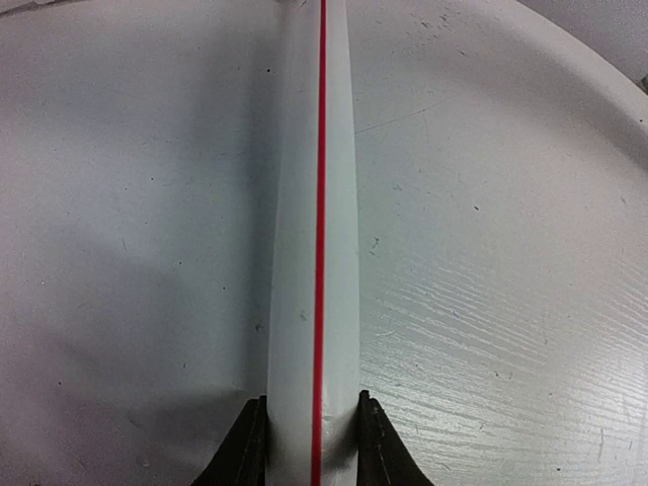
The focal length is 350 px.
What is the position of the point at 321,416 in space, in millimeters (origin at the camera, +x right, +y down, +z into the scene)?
(1, 43, 76)

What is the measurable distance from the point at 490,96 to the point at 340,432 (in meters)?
0.194

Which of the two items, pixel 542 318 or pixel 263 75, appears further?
pixel 263 75

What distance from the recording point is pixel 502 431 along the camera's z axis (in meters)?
0.107

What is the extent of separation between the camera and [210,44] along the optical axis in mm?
160

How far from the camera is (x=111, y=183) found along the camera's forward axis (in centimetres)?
12.3

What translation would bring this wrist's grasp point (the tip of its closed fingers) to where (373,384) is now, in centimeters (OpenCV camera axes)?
(1.9, -0.1, 1.6)

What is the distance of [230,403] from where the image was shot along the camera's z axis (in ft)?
0.331

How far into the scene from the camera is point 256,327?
0.367 ft

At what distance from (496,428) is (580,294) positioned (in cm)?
8.2

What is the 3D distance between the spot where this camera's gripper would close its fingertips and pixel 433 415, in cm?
4.6

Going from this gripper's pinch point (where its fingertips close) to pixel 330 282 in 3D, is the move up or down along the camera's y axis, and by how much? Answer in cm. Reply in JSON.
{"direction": "up", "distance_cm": 3.9}

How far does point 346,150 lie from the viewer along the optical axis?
0.395 feet

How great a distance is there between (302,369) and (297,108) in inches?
3.58

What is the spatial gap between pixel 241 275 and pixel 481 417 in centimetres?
10.5

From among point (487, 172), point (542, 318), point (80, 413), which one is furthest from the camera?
point (487, 172)

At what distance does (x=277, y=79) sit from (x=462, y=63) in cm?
12.0

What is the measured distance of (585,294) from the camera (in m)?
0.136

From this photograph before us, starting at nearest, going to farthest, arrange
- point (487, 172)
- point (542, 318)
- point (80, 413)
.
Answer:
point (80, 413), point (542, 318), point (487, 172)

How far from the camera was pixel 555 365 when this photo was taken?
0.120m

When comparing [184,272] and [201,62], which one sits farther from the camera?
[201,62]

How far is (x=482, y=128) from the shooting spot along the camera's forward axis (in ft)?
0.539

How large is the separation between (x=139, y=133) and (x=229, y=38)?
76mm

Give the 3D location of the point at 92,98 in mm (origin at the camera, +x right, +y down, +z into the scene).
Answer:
(-111, -69, 138)

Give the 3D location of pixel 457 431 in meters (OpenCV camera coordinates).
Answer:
(0.052, 0.072, 0.106)

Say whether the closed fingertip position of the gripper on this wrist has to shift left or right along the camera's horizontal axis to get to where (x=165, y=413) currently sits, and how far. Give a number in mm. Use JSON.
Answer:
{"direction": "left", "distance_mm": 50}

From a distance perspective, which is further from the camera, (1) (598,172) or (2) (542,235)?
(1) (598,172)
